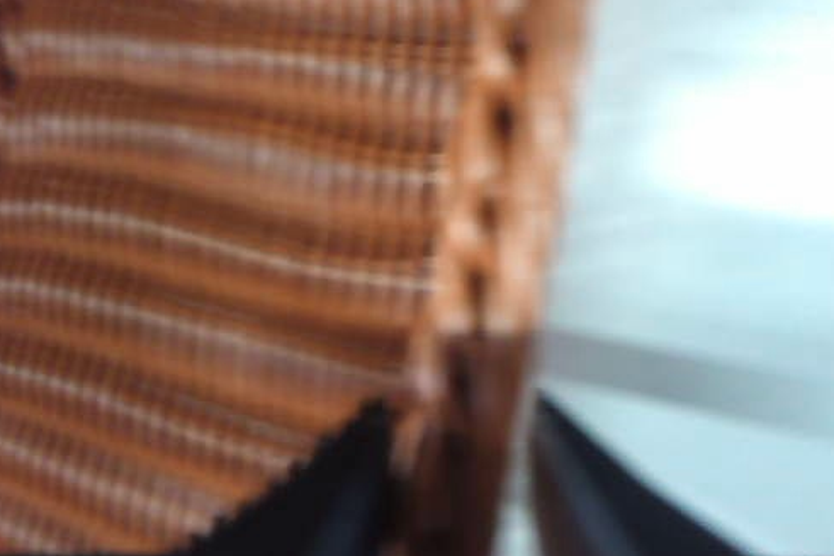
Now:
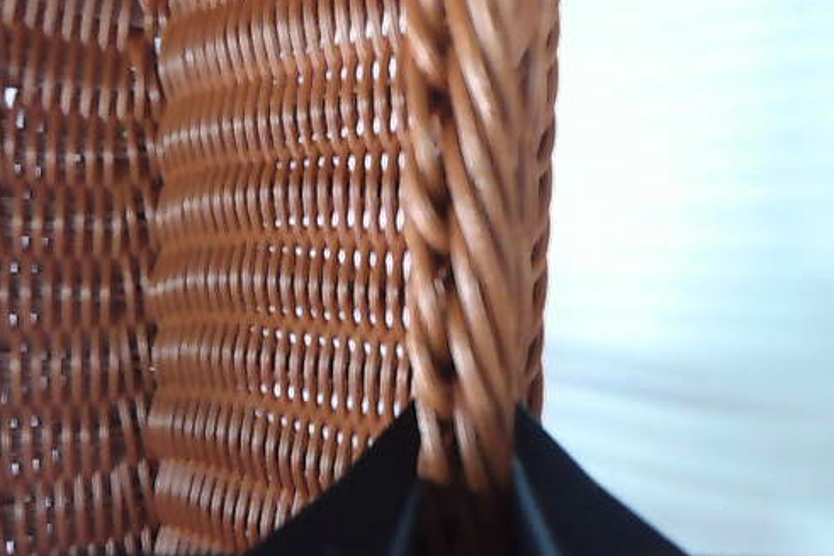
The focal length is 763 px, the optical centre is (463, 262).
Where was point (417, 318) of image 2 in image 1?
moved
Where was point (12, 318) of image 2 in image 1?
out of view
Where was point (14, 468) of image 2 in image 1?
out of view
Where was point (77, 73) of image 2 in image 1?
out of view
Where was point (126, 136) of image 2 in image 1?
out of view
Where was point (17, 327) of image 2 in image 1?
out of view
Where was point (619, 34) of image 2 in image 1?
out of view
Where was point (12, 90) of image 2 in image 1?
out of view
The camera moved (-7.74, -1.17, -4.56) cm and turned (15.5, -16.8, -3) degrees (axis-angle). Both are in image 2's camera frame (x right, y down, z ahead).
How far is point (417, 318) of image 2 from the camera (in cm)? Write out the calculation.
Match in image 1: it moved, so can't triangulate
Estimated depth ≈ 10.8 cm
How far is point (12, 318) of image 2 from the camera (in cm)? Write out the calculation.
Match in image 1: out of view, so can't triangulate
Estimated depth ≈ 22.7 cm
